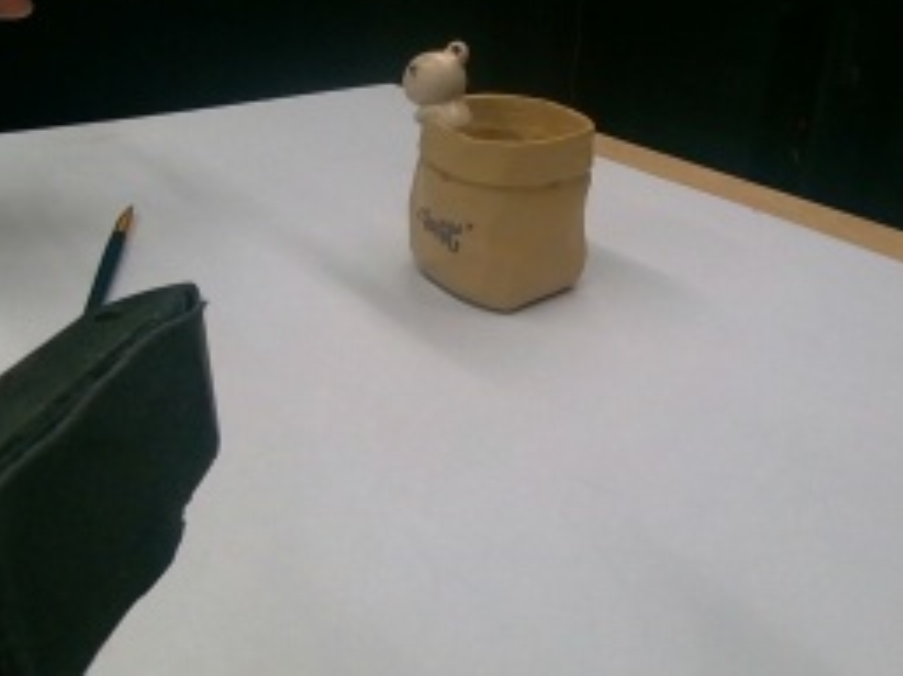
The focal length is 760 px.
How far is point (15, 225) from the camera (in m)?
0.392
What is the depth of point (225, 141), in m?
0.535
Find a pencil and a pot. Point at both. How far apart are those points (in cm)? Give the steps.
Pencil: pixel (106, 257), depth ≈ 35.4 cm
Pot: pixel (502, 204), depth ≈ 31.1 cm
Offset in the image plane ≈ 18.6 cm
Depth offset = 35.4 - 31.1 = 4.3 cm
Total distance = √(offset in the image plane² + depth offset²) = √(18.6² + 4.3²) = 19.1 cm
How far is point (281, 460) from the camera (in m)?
0.240
